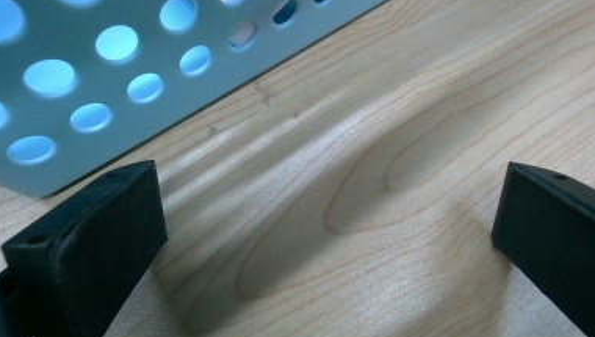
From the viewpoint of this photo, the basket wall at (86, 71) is 8.2 cm away.
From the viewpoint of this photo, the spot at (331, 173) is 10.7 cm away.
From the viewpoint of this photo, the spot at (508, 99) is 11.9 cm away.
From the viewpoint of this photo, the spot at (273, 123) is 11.5 cm away.
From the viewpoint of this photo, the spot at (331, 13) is 12.2 cm away.
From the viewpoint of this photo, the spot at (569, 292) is 6.8 cm away.
